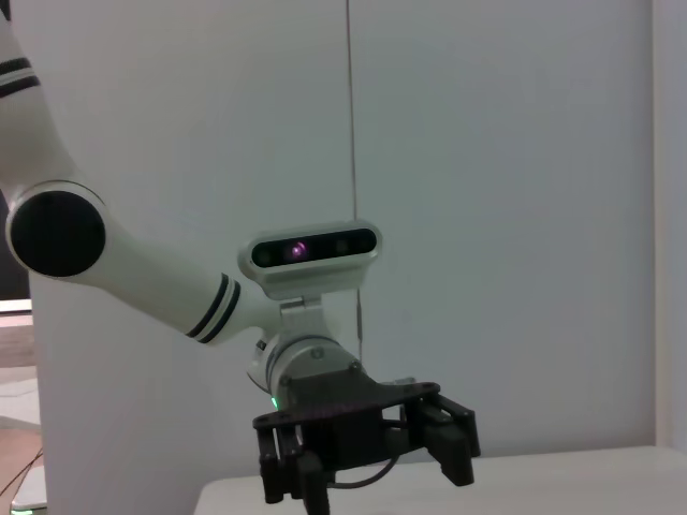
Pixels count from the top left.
(1) camera to the surface at (508, 124) distance pls
Tell me briefly.
Solution: The surface at (508, 124) lies at roughly 76.8 cm from the camera.
(2) Depth of the surface at (166, 174) from the viewer? Tell me briefly.
Solution: The estimated depth of the surface at (166, 174) from the camera is 73.6 cm.
(3) In this picture, how far from the camera is the surface at (118, 382)? Tell me briefly.
Solution: The surface at (118, 382) has a depth from the camera of 73.1 cm.
(4) What's the z-distance of the surface at (437, 131) from the camera? Tell me briefly.
Solution: From the lens, the surface at (437, 131) is about 75.9 cm away.
(5) Please tell me the depth of the surface at (55, 338) as seen from the camera. Tell me briefly.
Solution: The depth of the surface at (55, 338) is 71.6 cm.
(6) Quick one: depth of the surface at (78, 474)? Tell me briefly.
Solution: The depth of the surface at (78, 474) is 73.3 cm.
(7) If I'm looking through this camera, how far away is the surface at (244, 431)? Tell me briefly.
Solution: The distance from the camera to the surface at (244, 431) is 75.7 cm.
